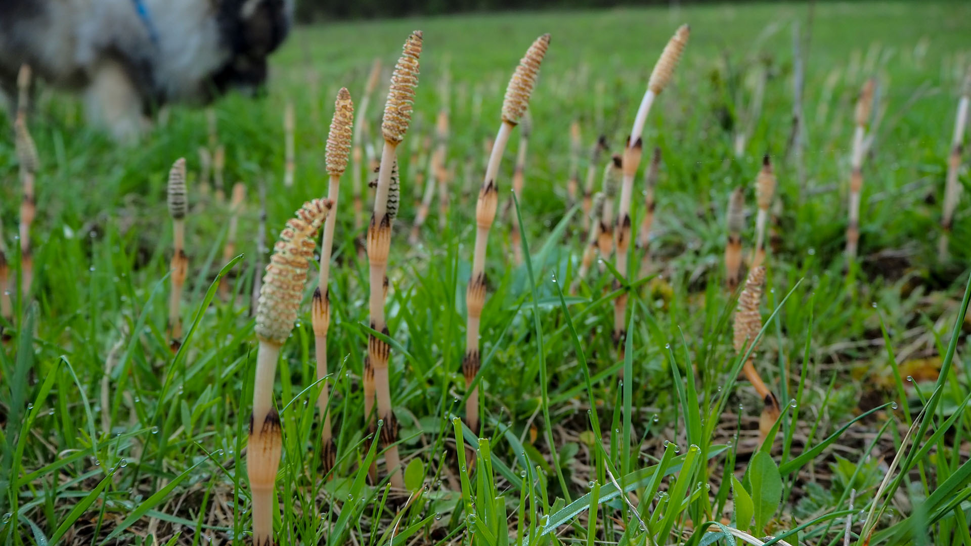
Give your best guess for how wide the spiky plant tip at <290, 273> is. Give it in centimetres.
I'd estimate 1.0 centimetres.
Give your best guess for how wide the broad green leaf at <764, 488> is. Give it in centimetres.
I'd estimate 1.1 centimetres.
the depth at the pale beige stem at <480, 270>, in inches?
The camera is 14.2 inches from the pale beige stem at <480, 270>.
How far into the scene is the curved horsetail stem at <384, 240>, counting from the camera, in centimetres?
Roughly 32.9 centimetres.
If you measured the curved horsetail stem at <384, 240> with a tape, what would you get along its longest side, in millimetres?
It comes to about 160 millimetres.
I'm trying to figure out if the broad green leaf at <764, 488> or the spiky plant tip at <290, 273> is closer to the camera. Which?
The spiky plant tip sits closer.
